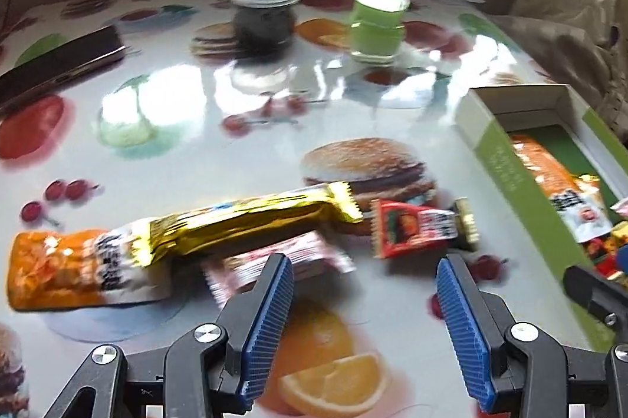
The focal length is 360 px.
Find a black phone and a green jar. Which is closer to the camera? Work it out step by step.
Black phone: pixel (58, 69), depth ≈ 25.3 cm
Green jar: pixel (380, 22), depth ≈ 31.8 cm
Compare the depths: 25.3 < 31.8
Answer: black phone
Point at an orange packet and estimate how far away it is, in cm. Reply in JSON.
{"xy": [70, 268], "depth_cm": 15.4}
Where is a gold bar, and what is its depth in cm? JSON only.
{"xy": [247, 221], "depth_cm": 19.0}
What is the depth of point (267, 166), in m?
0.242
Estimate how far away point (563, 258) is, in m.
0.214
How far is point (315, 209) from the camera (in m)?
0.206
